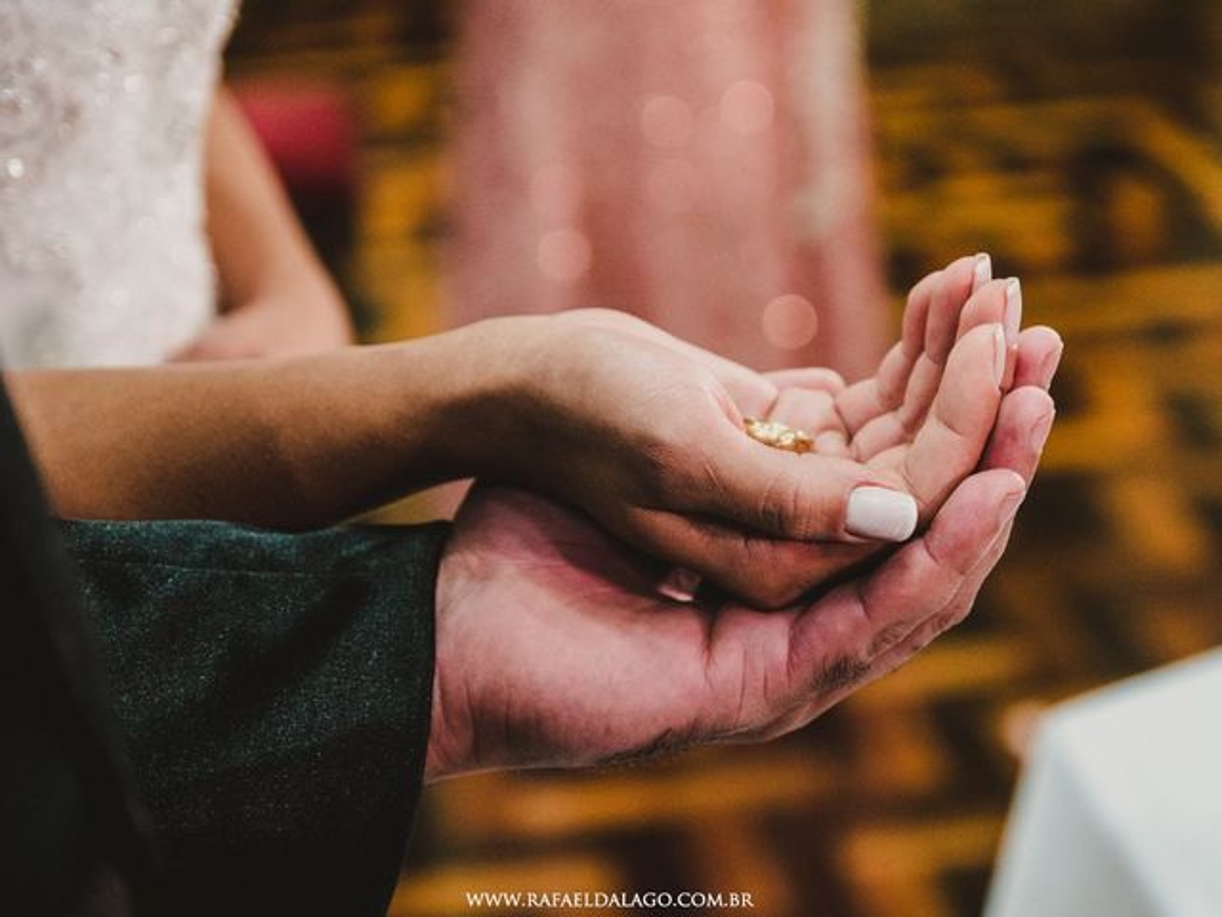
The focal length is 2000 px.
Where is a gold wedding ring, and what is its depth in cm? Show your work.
Location: (779, 434)
Edges: (743, 425), (814, 446)
Span in pixels = sqrt((814 - 743)**2 + (446 - 425)**2) = 74 px
Physical span ~ 2.1 cm
Depth = focal length * physical span / span in pixels = 2000 * 2.1 / 74 = 56.8 cm
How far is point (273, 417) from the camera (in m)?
0.62
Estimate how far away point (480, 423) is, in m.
0.60
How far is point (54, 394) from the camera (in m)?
0.64
